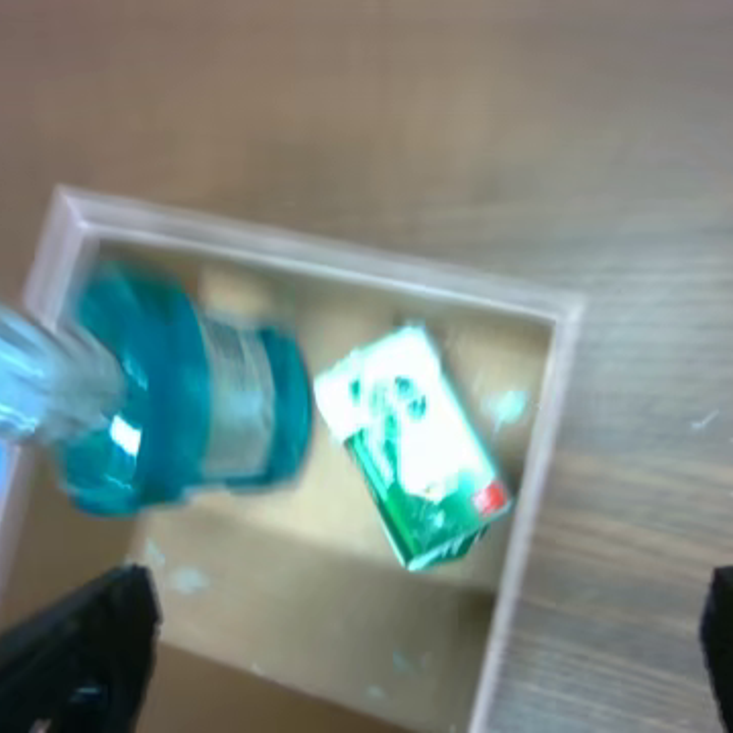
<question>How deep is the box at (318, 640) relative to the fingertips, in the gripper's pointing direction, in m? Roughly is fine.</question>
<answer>0.16</answer>
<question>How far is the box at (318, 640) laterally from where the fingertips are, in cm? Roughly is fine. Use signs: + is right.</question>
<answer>-5</answer>
